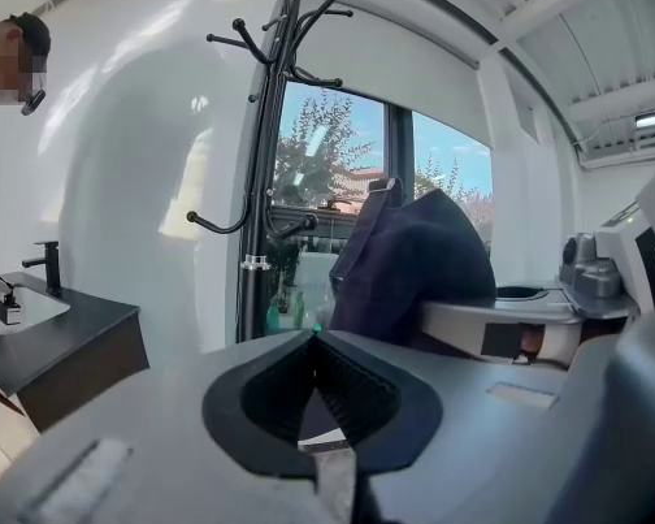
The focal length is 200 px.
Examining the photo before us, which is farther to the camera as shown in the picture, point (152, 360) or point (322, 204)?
point (322, 204)

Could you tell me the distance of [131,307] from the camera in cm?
44.1

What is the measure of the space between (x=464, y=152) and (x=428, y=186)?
1.458 ft

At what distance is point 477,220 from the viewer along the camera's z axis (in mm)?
1218

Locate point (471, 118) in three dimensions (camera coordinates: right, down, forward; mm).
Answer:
(969, -896, 939)

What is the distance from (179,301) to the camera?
49.9 cm

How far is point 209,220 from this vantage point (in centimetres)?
49.0

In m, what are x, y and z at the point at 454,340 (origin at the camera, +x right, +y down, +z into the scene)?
(0.074, 0.047, 0.104)

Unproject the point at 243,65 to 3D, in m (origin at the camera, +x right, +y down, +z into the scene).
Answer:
(-0.268, -0.648, 0.426)

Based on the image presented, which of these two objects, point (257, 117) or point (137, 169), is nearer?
point (257, 117)

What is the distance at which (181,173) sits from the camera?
0.442 metres

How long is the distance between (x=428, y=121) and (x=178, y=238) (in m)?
1.363

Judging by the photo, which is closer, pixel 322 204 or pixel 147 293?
pixel 147 293

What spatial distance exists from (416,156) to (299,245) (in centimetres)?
81.4

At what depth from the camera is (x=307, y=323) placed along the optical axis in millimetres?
1115

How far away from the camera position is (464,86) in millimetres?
894

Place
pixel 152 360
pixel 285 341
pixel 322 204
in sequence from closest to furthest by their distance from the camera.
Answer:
1. pixel 285 341
2. pixel 152 360
3. pixel 322 204

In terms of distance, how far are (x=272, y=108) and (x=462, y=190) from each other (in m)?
1.316

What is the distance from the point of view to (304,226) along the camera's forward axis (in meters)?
0.227

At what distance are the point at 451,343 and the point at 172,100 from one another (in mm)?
839

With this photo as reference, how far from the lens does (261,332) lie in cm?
33.0

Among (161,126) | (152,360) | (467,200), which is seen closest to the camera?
(161,126)

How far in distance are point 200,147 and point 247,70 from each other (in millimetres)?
316
